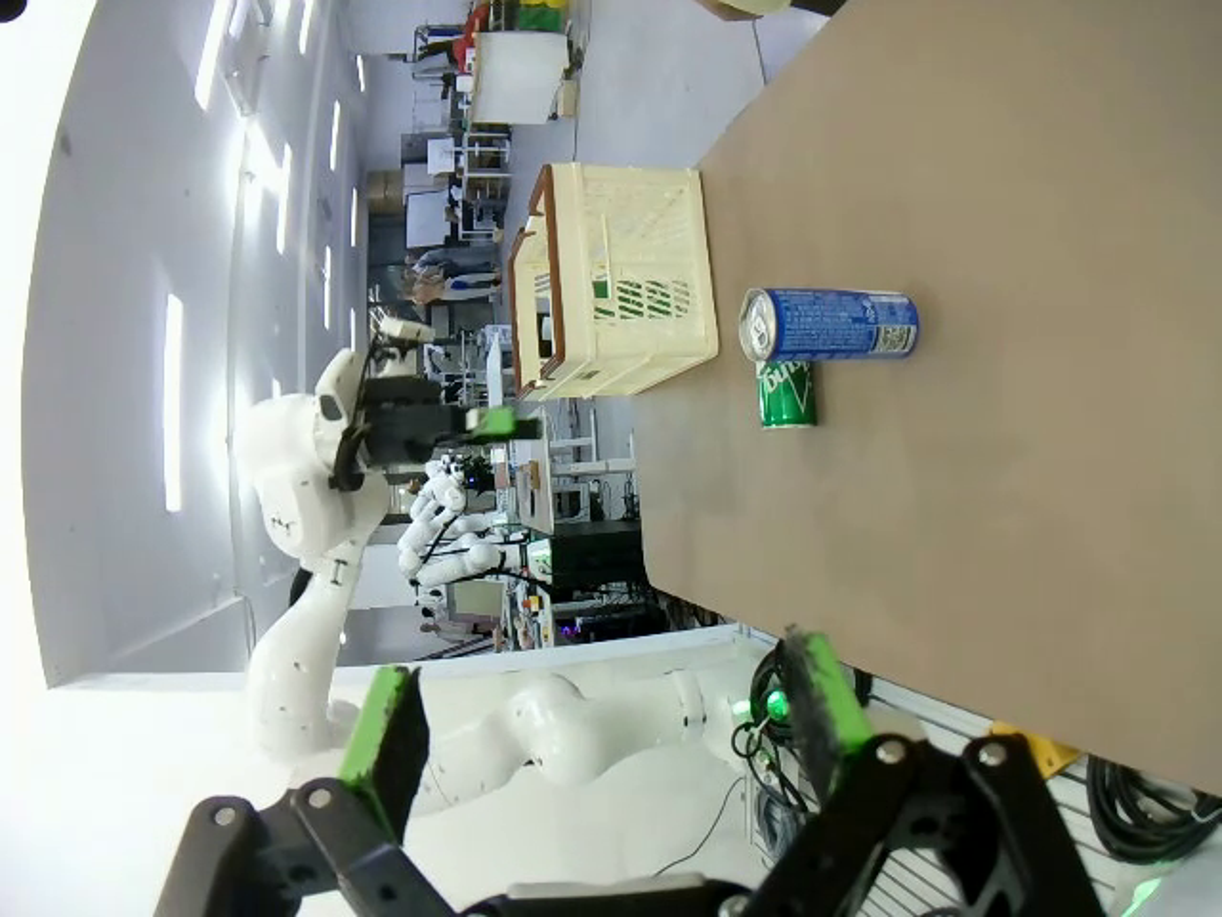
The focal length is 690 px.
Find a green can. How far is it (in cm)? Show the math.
Position in the image: (787, 383)
Endpoints: (758, 397), (811, 392)
Apparent size = sqrt((811 - 758)^2 + (397 - 392)^2) = 53 px
Actual size: about 5.1 cm
Distance = focal length * actual size / apparent size = 690 * 5.1 / 53 = 66.4 cm
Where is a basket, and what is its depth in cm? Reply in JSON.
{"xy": [608, 262], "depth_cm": 78.7}
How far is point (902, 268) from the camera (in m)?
0.494
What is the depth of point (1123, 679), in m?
0.312
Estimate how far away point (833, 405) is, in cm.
60.9
